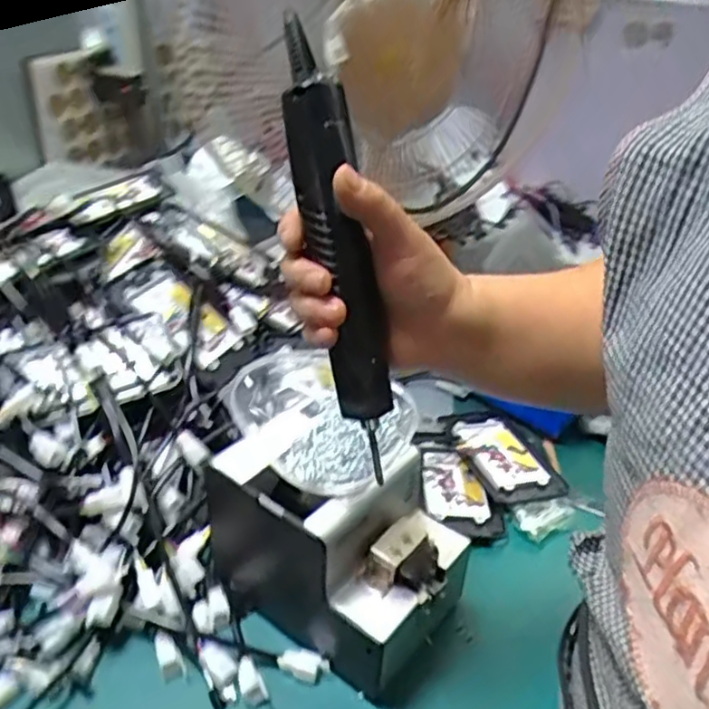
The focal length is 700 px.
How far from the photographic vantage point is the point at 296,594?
0.586 meters

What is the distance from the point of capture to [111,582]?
55.8cm

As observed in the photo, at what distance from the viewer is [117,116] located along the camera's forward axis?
1121 mm

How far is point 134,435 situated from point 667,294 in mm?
499

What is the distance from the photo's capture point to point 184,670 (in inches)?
21.65

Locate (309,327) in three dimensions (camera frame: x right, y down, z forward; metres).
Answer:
(-0.026, -0.016, 0.404)

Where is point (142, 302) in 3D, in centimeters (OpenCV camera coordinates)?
(-21.6, -5.3, 71.5)

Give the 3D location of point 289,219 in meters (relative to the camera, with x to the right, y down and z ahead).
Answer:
(-0.038, -0.078, 0.405)

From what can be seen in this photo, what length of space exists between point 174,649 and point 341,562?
0.532ft

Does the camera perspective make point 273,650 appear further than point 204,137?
No

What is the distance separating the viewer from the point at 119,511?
0.592 m

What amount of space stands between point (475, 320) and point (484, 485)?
343 mm

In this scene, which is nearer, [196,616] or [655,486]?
[655,486]

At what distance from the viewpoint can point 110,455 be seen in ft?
2.120

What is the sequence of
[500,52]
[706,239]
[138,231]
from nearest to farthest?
[706,239] → [500,52] → [138,231]

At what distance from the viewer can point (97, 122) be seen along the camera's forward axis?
1113mm

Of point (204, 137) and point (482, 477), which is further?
point (204, 137)

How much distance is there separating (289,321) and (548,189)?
0.525 m

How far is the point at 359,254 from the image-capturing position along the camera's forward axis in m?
0.402

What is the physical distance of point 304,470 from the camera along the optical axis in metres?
0.523

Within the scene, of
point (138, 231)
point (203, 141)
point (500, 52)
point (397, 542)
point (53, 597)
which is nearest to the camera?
point (397, 542)

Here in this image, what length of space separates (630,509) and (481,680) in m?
0.305

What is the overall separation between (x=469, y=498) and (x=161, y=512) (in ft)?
0.989
